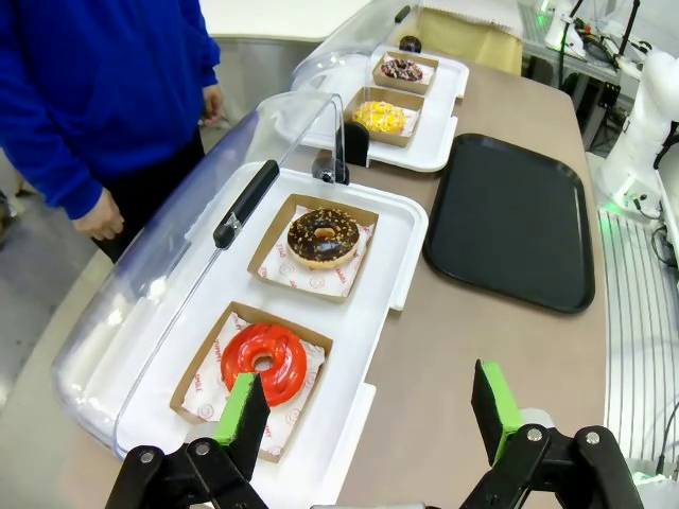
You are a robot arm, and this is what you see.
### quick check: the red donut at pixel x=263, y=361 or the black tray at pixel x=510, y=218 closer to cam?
red donut

